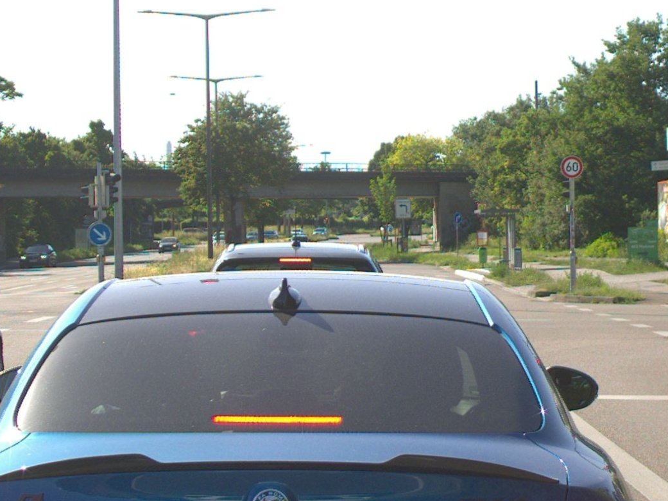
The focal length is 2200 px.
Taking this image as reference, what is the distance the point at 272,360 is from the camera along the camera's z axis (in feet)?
16.7

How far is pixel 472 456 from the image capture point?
4903 millimetres

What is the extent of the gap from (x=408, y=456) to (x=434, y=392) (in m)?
0.33

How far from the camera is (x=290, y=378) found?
4.81 m

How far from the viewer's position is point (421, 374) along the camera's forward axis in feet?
16.2

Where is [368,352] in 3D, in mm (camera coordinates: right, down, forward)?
(82, 239, 5170)

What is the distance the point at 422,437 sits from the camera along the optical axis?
4697 millimetres

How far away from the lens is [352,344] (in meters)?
5.11

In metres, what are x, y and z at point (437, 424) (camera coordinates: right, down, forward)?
(0.24, 0.40, 5.02)

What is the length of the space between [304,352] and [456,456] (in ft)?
1.52

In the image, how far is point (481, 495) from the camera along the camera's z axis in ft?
14.9

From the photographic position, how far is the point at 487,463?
4.90 m

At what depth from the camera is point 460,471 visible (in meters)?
4.81

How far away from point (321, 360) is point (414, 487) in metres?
0.63

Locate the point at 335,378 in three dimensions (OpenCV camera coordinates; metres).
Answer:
(0.00, 0.27, 4.72)
